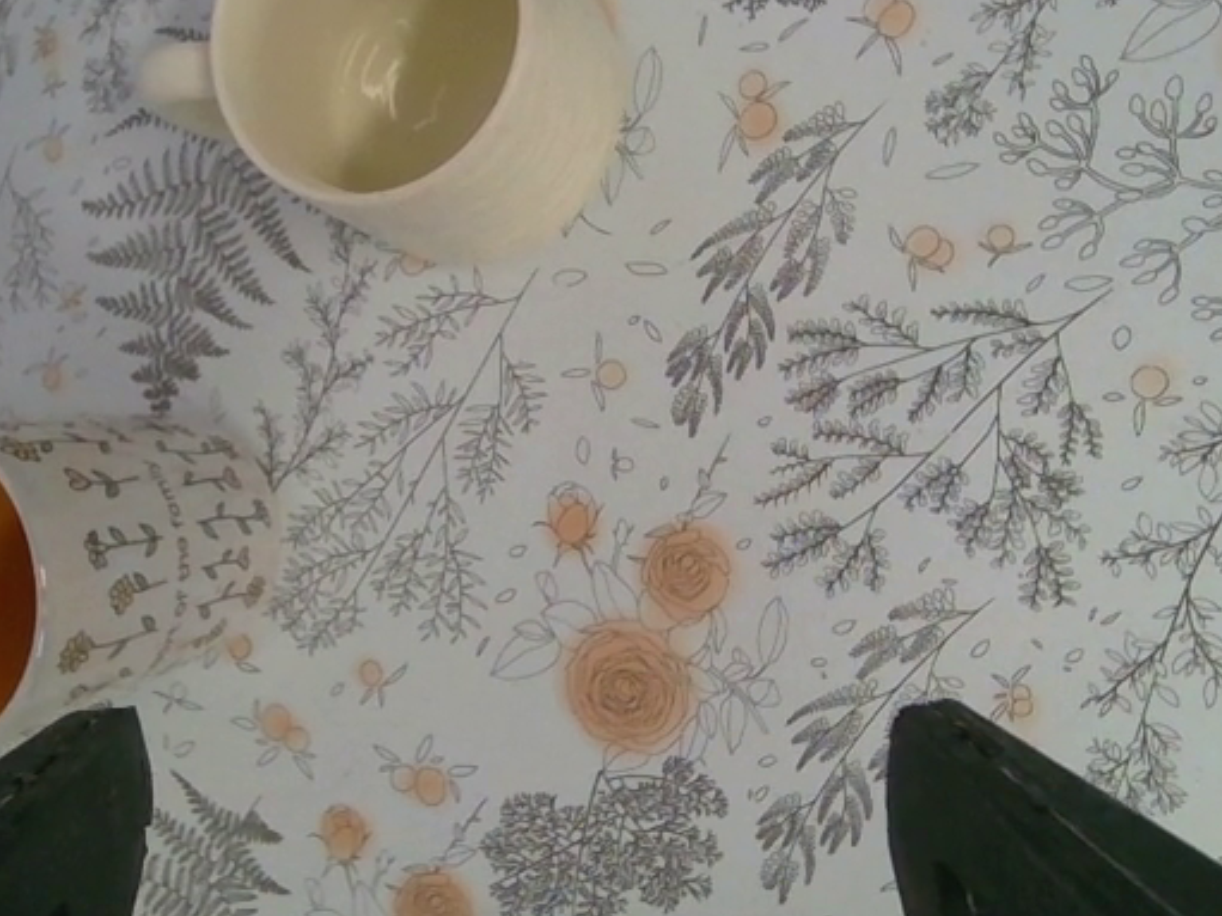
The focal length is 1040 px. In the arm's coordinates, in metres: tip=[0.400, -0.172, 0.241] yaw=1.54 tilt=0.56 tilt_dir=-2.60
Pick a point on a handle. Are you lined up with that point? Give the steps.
Handle: pixel (173, 77)
Where the gripper would land: (759, 518)
Error right in the image ~ -0.152 m
Error up in the image ~ 0.129 m
Image right, in the arm's axes = (cos(yaw), sin(yaw)) = (cos(1.54), sin(1.54)) = (0.031, 1.000)
Image up, in the arm's axes = (-sin(yaw), cos(yaw)) = (-1.000, 0.031)
Move = error right * image right + error up * image up = -0.152 * (0.031, 1.000) + 0.129 * (-1.000, 0.031) = (-0.134, -0.148) m
Goal = tip + move = (0.400, -0.172) + (-0.134, -0.148) = (0.266, -0.320) m
Length of the move = sqrt((-0.134)**2 + (-0.148)**2) = 0.200 m
Lined up (within 0.02 m)? 0.200 >= 0.02, so no
